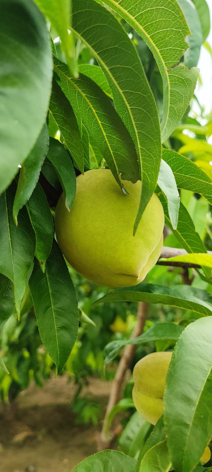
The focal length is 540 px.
Query: Would the brown branch at (120, 375) be more than 0.41 m from the camera in this shot? (yes/no)
Result: Yes.
Query: camera to the narrow green leaf at (55, 307) distance pls
Measure in metres. Number only.
Result: 0.317
Query: What distance separates the green peach at (109, 230) from the camera (metres)? Number only.
Result: 0.285
Query: How far away from the viewer does the point at (13, 241) sit (metres)? Number only.
Result: 0.282
